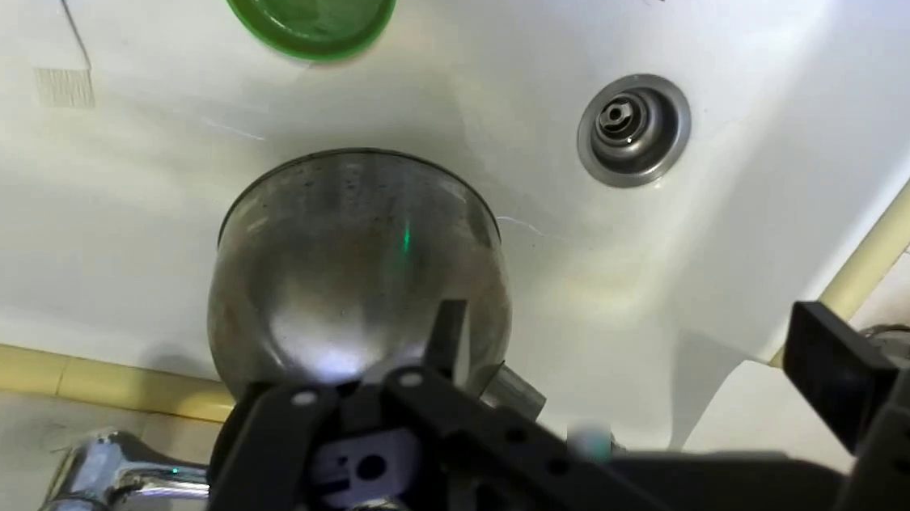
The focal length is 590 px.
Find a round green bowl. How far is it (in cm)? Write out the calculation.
Pixel: (313, 8)
Opposite edges: (234, 13), (391, 13)
Size in the image = 391 − 234 = 157 px
Physical size ≈ 11.4 cm
Distance from the camera = focal length × physical size ÷ size in the image = 590 × 11.4 ÷ 157 = 42.8 cm
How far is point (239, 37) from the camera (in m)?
0.468
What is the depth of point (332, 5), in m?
0.462
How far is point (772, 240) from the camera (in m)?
0.518
